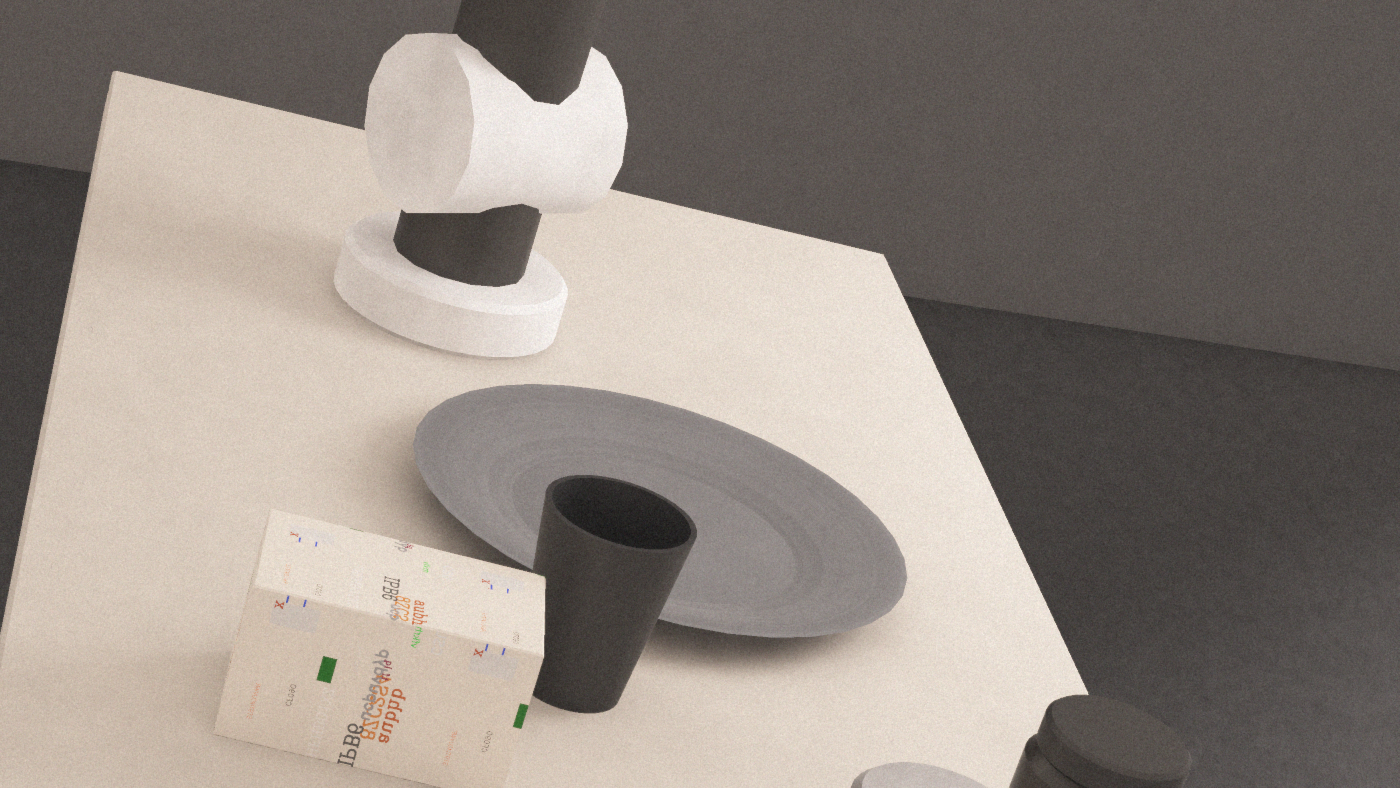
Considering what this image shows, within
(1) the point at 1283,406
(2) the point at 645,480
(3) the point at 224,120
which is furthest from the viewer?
(1) the point at 1283,406

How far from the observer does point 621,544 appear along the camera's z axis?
4.508 ft

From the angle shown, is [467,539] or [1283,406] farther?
[1283,406]

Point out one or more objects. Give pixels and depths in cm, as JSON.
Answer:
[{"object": "box", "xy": [383, 655], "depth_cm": 122.7}, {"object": "cup", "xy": [603, 584], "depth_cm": 131.3}]

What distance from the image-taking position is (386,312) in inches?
66.06

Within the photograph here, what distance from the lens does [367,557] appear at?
1264 millimetres

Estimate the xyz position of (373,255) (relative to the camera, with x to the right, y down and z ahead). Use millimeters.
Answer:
(-187, -79, 1691)

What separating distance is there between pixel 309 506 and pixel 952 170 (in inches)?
119.74

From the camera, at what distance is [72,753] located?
119.6cm

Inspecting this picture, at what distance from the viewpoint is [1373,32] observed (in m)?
4.555

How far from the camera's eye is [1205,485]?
413.6 cm

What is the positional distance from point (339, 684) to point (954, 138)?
3.247 metres

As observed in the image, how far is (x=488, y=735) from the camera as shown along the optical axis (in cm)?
124.4

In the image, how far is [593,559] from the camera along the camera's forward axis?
130.9 cm

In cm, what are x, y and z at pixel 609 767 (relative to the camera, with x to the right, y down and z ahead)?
(-4.0, 16.6, 131.2)

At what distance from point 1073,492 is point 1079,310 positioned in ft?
2.308

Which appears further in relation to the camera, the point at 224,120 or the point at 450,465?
the point at 224,120

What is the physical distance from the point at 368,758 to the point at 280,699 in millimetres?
46
